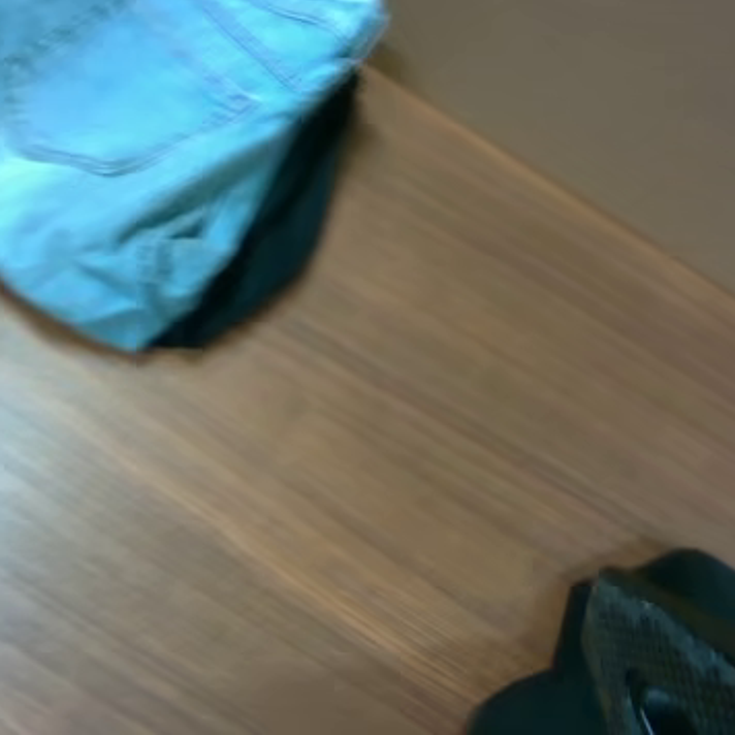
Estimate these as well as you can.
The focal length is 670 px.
If the image centre were the origin and the x-axis pointed right, would the jeans at pixel (69, 122)'s x value be negative or positive?
negative

If you guide a person facing the camera toward the jeans at pixel (69, 122) by clock directions, with 12 straight ahead, is it closer to 3 o'clock or 9 o'clock?
3 o'clock

